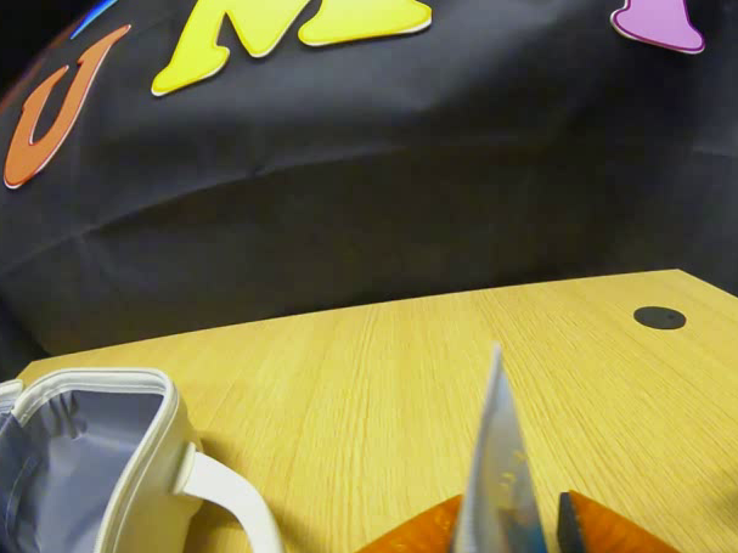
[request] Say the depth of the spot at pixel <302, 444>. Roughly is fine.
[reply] about 232 mm
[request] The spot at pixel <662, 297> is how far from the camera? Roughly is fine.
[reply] about 319 mm
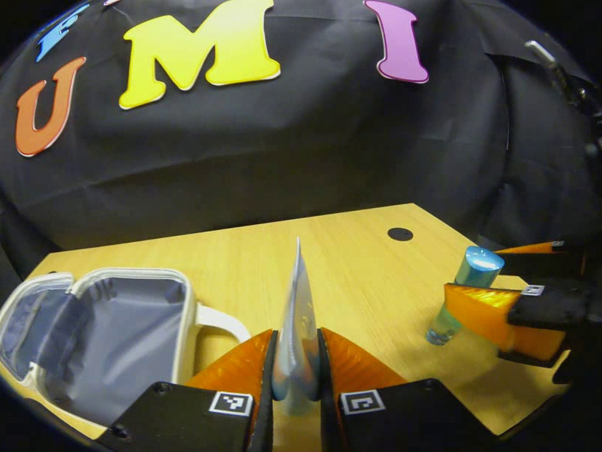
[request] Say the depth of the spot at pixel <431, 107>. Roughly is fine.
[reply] about 435 mm
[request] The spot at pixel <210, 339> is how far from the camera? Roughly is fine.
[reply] about 242 mm
